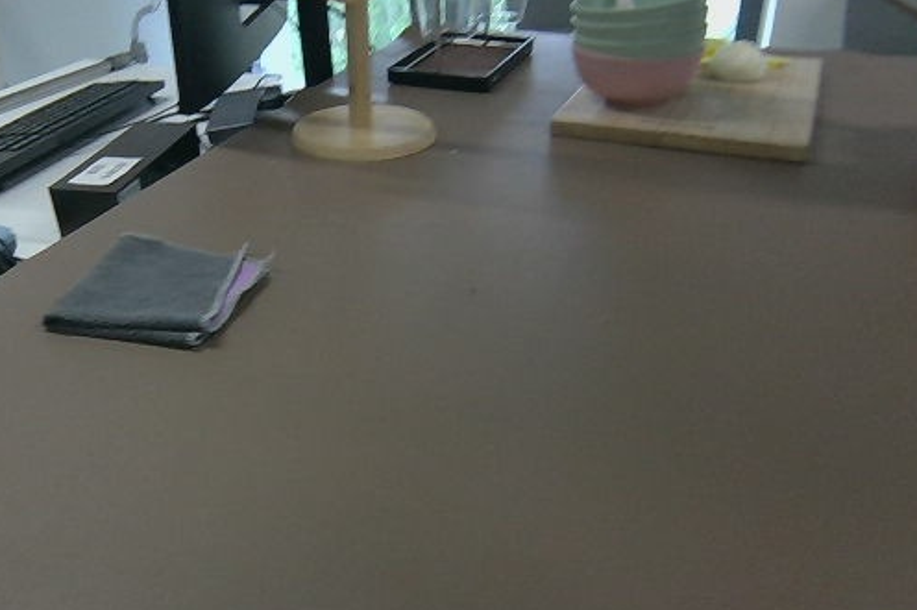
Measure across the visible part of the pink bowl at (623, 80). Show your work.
Physical size ~ 10.7 cm
Edges: (580, 75), (690, 80)
Size in pixels = sqrt((690 - 580)**2 + (80 - 75)**2) = 110 px
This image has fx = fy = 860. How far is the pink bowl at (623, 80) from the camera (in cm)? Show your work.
Depth = focal length * physical size / size in pixels = 860 * 10.7 / 110 = 83.7 cm
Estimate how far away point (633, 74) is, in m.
0.834
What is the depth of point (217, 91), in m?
0.908
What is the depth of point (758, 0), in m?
2.110
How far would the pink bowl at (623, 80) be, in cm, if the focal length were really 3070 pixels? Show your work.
Depth = focal length * physical size / size in pixels = 3070 * 10.7 / 110 = 298.6 cm
